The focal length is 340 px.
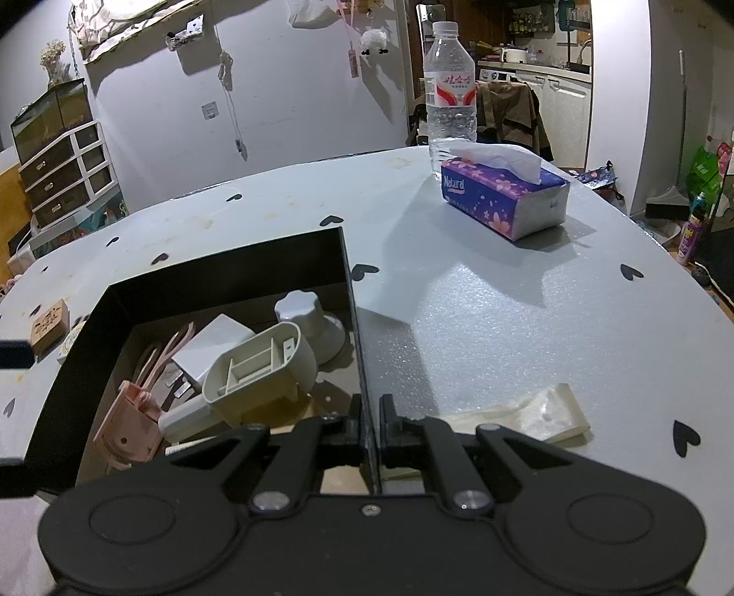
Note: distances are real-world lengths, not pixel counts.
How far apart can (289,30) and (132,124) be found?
64.9 cm

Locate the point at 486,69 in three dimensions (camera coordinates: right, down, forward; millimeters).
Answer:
(935, -2083, 2189)

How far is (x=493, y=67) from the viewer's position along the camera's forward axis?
2.091 meters

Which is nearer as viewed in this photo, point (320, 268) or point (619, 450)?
point (619, 450)

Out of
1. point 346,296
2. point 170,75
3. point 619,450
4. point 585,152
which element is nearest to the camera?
point 619,450

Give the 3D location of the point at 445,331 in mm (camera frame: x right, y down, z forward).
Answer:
(48, 9, 232)

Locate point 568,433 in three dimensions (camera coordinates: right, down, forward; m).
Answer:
(0.105, 0.062, 0.156)

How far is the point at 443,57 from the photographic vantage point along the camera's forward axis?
0.323 metres

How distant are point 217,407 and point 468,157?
0.326m

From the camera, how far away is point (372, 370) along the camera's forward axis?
0.701ft

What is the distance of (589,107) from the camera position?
49.70 inches

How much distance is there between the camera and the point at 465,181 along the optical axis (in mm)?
322

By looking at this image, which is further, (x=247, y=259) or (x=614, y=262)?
(x=614, y=262)

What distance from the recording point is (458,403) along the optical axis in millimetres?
189

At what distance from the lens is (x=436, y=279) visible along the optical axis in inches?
10.87

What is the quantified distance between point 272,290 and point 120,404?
0.445 feet

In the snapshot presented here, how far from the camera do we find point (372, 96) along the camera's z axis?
0.951 m

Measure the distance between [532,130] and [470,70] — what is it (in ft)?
2.579

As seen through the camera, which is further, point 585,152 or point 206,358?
point 585,152

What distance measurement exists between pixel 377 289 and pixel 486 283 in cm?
8.8

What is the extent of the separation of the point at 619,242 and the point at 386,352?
285 millimetres

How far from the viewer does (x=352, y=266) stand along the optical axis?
30.2 cm

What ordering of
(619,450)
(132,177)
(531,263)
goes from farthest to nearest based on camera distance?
(132,177) → (531,263) → (619,450)
